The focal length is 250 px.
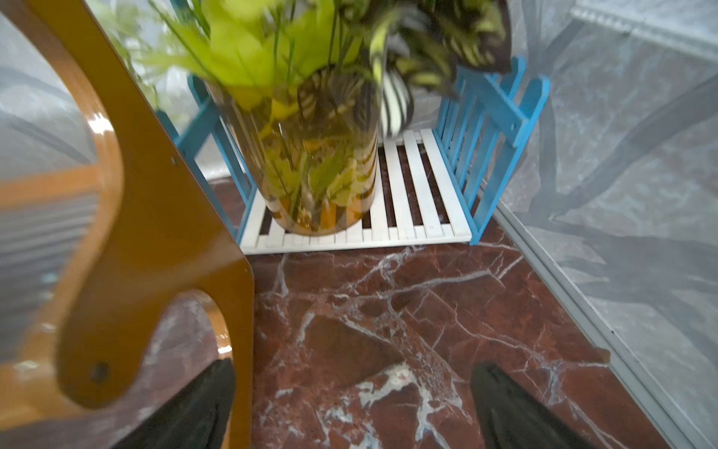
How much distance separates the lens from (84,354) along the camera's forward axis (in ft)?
0.297

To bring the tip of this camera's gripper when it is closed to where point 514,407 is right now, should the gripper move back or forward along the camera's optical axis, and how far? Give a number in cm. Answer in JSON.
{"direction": "back", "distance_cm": 2.5}

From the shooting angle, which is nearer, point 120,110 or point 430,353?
point 120,110

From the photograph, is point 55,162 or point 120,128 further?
point 55,162

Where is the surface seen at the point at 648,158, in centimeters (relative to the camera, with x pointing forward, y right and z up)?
(21.8, 25.9, 5.5)

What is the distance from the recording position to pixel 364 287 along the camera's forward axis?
10.95 inches

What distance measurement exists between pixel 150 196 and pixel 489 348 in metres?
0.283

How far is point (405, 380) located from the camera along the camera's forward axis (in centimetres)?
22.1

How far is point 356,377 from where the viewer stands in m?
0.225

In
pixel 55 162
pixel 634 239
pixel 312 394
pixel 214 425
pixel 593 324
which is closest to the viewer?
pixel 214 425

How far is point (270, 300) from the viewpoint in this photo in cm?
27.6

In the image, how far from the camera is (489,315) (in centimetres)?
24.9

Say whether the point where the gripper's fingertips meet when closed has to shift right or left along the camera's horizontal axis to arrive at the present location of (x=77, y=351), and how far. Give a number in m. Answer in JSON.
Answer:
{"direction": "left", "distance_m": 0.096}

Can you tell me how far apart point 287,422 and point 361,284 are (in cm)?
13.2

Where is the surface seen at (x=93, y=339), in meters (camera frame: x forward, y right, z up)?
(0.095, -0.097, -0.040)

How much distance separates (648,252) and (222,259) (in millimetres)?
386

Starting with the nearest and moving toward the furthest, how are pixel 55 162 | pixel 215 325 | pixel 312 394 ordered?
pixel 215 325
pixel 312 394
pixel 55 162

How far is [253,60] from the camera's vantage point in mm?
168

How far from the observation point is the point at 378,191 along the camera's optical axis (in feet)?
1.131

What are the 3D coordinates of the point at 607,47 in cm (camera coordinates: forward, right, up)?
(23.0, 23.4, 15.2)

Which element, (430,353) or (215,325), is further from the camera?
(430,353)

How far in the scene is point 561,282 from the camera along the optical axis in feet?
1.024

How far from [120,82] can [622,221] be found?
16.12 inches

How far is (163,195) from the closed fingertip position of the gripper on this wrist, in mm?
144

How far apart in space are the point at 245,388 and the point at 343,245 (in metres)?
0.159

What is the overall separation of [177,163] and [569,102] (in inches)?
14.88

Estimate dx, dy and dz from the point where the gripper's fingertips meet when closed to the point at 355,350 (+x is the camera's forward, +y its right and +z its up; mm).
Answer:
(144, 4, -59)
